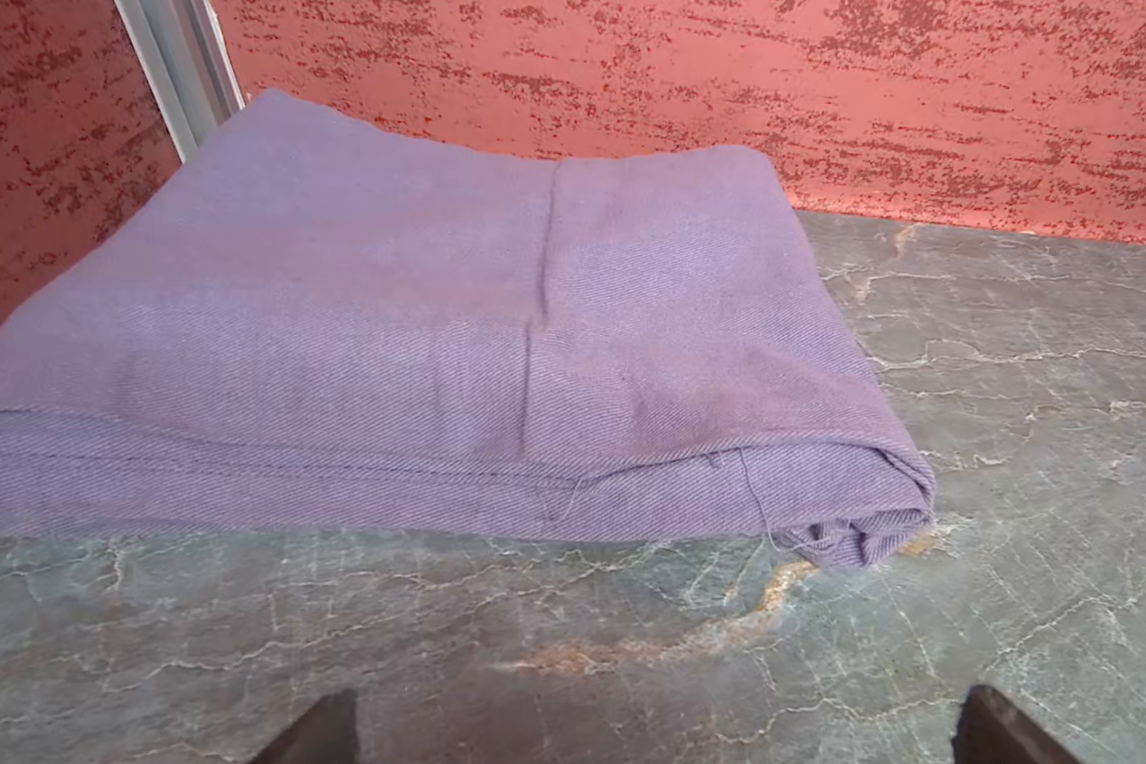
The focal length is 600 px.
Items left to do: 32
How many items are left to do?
There are 32 items left to do.
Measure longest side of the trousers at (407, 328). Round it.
~33 centimetres
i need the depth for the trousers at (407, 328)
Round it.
~23 centimetres
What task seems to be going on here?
Handling or folding fabric, it seems
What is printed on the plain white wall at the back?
The back wall isn't plain white; it is a mottled red or pinkish colour.
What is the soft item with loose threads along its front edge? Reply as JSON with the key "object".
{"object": "folded cloth or garment"}
